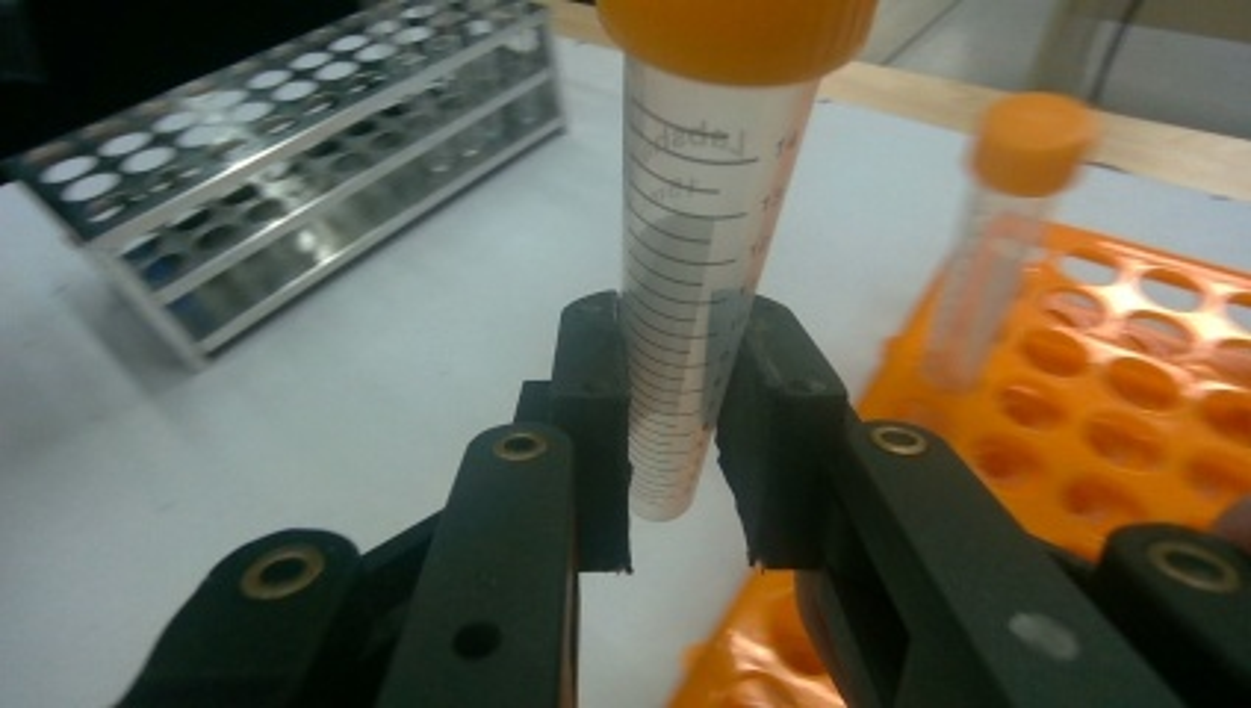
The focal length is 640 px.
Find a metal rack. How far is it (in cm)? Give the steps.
Location: (222, 193)
Endpoints: (98, 265), (552, 72)
Span in pixels = √((552 − 98)² + (265 − 72)²) = 493 px
Physical span ≈ 23.5 cm
Distance = focal length × physical span ÷ span in pixels = 640 × 23.5 ÷ 493 = 30.5 cm
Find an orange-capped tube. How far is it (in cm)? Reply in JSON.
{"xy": [727, 57], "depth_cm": 5.1}
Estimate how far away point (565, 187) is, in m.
0.354
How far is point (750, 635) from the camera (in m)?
0.143
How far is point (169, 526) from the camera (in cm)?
23.2
